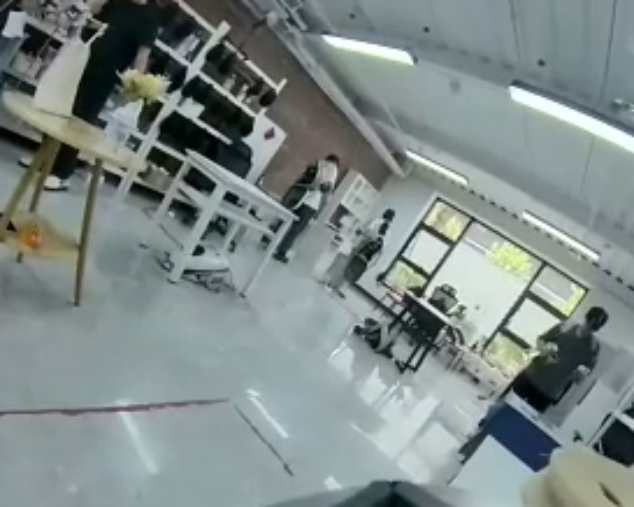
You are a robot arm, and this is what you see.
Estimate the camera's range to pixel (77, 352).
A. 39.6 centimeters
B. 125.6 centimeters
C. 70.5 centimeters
B
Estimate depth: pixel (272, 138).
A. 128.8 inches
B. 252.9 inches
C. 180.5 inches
C
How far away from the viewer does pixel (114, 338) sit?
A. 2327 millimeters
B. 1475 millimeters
B
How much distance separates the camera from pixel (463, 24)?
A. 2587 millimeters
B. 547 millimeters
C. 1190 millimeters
A
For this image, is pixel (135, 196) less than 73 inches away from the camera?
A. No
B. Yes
A
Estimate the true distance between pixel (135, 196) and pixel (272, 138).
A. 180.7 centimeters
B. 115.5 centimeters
A
